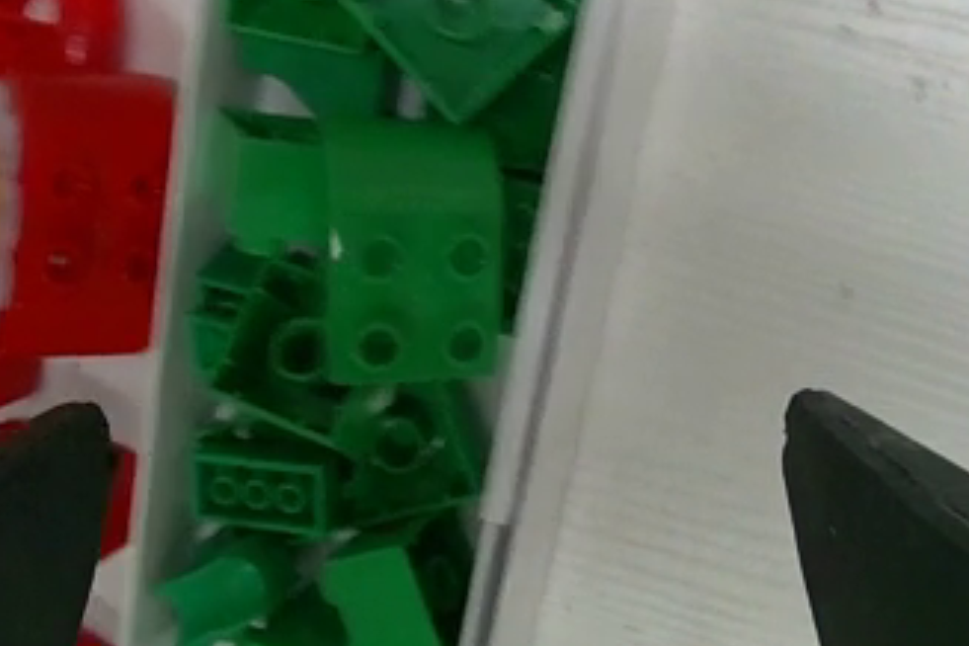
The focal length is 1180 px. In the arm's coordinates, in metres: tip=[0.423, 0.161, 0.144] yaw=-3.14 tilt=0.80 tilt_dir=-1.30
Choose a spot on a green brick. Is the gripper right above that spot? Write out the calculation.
Green brick: at (410, 265)
Spot straight below the gripper: (560, 334)
Gap right in the picture: about -0.024 m
Gap up in the picture: about 0.013 m
Picture right, in the arm's axes = (cos(yaw), sin(yaw)) = (cos(-3.14), sin(-3.14)) = (-1.000, -0.002)
Picture up, in the arm's axes = (-sin(yaw), cos(yaw)) = (0.002, -1.000)
Move = gap right * picture right + gap up * picture up = -0.024 * (-1.000, -0.002) + 0.013 * (0.002, -1.000) = (0.024, -0.013) m
Goal = tip + move = (0.423, 0.161) + (0.024, -0.013) = (0.447, 0.148) m
Distance to move = sqrt(0.024^2 + (-0.013)^2) = 0.027 m
Lined up (within 0.02 m)? 0.027 >= 0.02, so no
